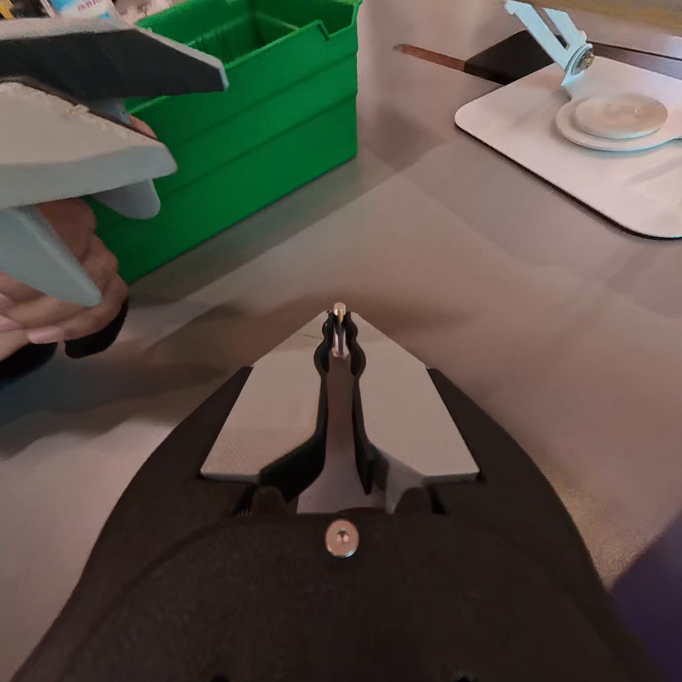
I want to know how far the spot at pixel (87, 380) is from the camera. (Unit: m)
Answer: about 0.210 metres
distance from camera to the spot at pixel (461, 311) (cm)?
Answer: about 18.5 centimetres
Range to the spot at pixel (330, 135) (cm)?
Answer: about 25.5 centimetres
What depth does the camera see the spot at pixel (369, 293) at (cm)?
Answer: about 20.5 centimetres
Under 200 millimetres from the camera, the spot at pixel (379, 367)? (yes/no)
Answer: yes
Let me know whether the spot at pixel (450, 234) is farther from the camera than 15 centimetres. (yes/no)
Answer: yes
